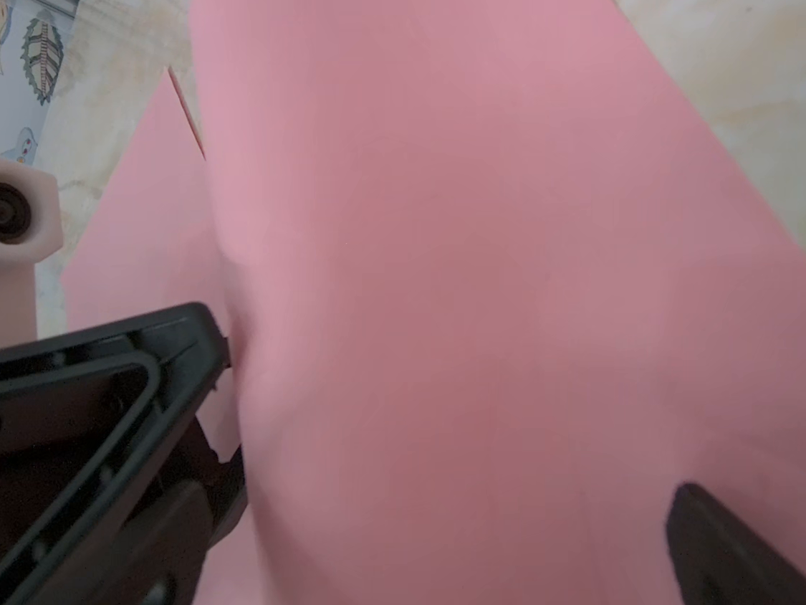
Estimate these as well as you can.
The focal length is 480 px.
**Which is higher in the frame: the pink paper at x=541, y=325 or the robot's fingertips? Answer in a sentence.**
In the frame, the pink paper at x=541, y=325 appears higher than the robot's fingertips.

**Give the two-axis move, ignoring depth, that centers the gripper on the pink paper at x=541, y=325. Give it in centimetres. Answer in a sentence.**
Jog 2.4cm right and 2.0cm up.

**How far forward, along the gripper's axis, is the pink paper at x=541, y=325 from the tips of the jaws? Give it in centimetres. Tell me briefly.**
3.3cm.

